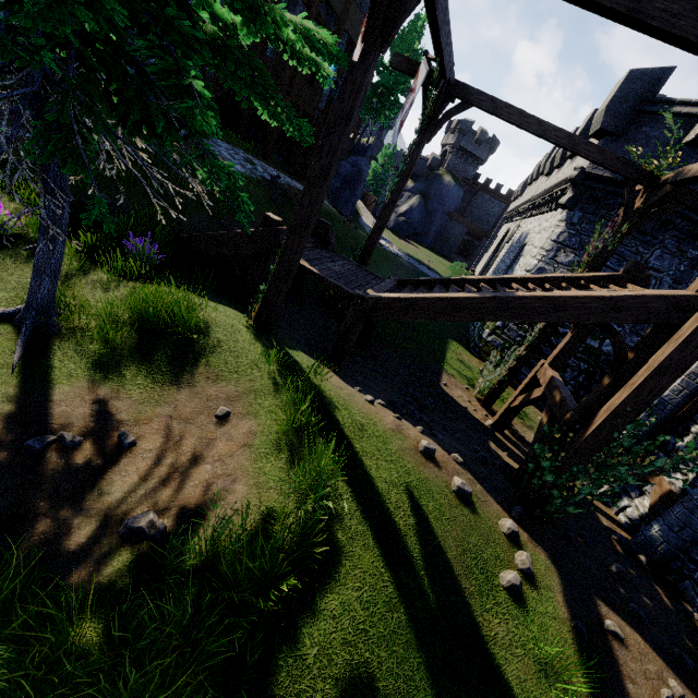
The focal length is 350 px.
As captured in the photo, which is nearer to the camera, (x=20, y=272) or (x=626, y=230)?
(x=20, y=272)

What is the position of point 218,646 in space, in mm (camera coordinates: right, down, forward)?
(-972, 2217, 2604)

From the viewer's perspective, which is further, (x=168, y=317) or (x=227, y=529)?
(x=168, y=317)

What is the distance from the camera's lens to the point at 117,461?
13.6 feet

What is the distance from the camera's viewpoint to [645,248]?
12.2 meters

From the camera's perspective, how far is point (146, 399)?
4941mm

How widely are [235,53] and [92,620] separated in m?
5.44

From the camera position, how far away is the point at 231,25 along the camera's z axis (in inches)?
200

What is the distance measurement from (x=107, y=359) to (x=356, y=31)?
39186 mm

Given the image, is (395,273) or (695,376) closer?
(695,376)

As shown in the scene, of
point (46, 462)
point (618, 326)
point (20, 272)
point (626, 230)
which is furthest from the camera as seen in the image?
point (618, 326)

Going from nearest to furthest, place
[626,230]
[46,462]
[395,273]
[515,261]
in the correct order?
[46,462] → [626,230] → [515,261] → [395,273]

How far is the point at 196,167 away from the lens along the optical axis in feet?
13.8

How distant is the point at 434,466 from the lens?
562cm

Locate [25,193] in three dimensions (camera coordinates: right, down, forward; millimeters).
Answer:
(-6859, -3296, 7402)

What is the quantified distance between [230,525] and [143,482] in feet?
3.79

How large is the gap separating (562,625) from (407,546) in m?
2.45

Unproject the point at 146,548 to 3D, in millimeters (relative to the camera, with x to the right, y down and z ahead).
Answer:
(-1924, 1893, 3318)

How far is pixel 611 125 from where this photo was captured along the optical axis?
494 inches

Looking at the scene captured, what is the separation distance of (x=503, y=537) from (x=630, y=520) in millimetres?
5460

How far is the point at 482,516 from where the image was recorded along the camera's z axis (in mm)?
5406

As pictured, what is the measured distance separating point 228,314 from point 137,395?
90.8 inches

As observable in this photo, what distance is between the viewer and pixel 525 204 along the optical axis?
89.4 ft
